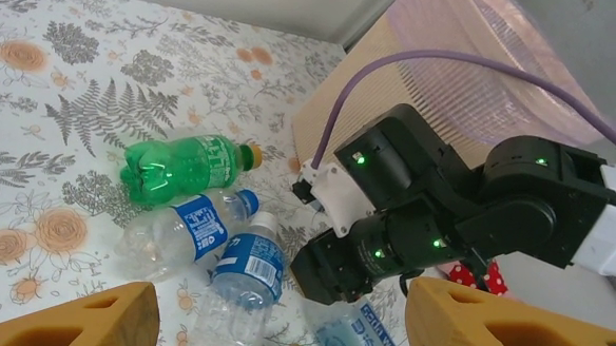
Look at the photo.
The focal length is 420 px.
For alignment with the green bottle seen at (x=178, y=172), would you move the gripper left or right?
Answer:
Left for the green bottle seen at (x=178, y=172).
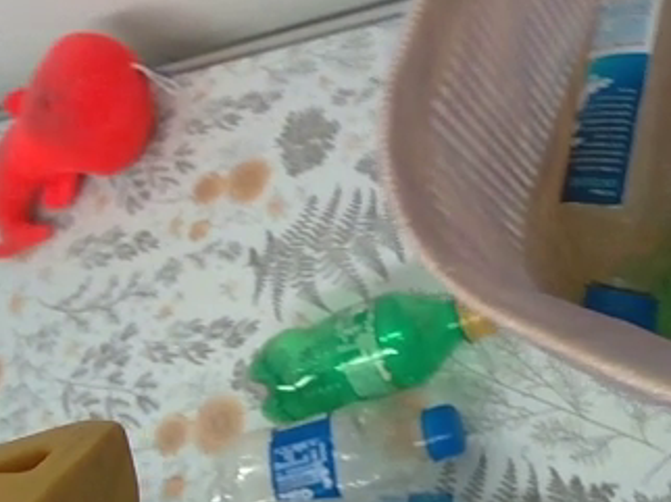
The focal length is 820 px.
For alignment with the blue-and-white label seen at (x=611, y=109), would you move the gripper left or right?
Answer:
Right for the blue-and-white label seen at (x=611, y=109).
